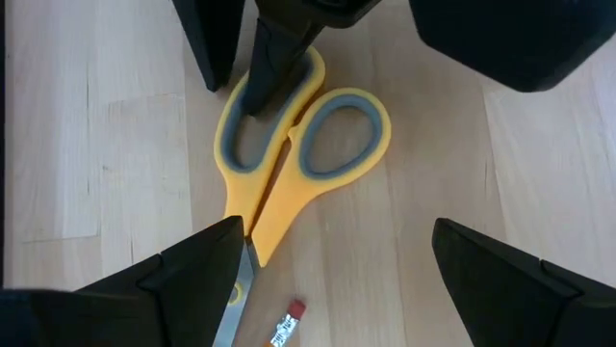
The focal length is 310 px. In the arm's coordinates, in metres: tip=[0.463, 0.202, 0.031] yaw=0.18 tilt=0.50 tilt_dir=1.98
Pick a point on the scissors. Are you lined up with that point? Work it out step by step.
Scissors: pixel (300, 183)
Spot straight below the gripper: (342, 228)
Error right in the picture ≈ -0.018 m
Error up in the picture ≈ 0.020 m
Picture right, in the arm's axes = (cos(yaw), sin(yaw)) = (cos(0.18), sin(0.18)) = (0.984, 0.179)
Picture up, in the arm's axes = (-sin(yaw), cos(yaw)) = (-0.179, 0.984)
Move = error right × picture right + error up × picture up = -0.018 × (0.984, 0.179) + 0.020 × (-0.179, 0.984) = (-0.021, 0.016) m
Target = tip + move = (0.463, 0.202) + (-0.021, 0.016) = (0.442, 0.218) m
Distance to move = √((-0.021)² + 0.016²) = 0.026 m
Lined up (within 0.02 m)? 0.026 ≥ 0.02, so no
